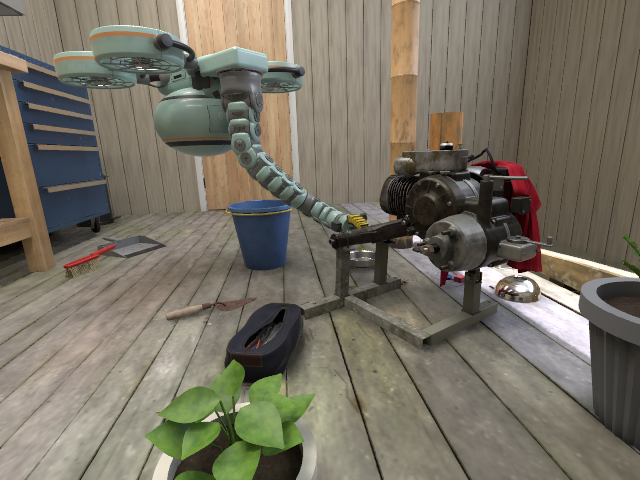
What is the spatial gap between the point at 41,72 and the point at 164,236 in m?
1.019

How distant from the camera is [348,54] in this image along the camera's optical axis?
2.936 metres

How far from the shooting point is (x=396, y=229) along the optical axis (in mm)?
1024

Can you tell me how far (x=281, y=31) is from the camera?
2835 mm

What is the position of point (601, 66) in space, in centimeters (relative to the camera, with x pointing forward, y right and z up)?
(240.3, 196.2, 120.9)

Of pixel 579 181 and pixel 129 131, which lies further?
pixel 129 131

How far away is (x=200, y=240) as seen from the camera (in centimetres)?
200.0

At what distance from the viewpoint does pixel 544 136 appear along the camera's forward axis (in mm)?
2959

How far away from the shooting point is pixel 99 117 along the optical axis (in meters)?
2.840

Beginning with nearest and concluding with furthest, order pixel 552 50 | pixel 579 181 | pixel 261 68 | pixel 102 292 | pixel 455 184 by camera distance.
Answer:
pixel 455 184, pixel 261 68, pixel 102 292, pixel 579 181, pixel 552 50

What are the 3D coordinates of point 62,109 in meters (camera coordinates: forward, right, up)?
(1.900, -1.419, 0.719)

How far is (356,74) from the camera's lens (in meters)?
2.981

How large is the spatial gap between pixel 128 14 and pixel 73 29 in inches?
17.20

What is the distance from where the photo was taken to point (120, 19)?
2.694 meters

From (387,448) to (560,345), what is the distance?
21.43 inches

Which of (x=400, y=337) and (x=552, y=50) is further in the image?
(x=552, y=50)

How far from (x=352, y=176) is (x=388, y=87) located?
82.8 centimetres

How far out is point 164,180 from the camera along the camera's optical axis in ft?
9.885

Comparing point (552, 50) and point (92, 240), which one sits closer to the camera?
point (92, 240)

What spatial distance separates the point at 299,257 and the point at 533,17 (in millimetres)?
3138

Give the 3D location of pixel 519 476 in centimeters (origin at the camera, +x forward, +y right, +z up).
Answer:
(49.9, 28.9, -34.2)

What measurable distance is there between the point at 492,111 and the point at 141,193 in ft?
10.685

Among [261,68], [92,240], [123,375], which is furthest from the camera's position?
[92,240]
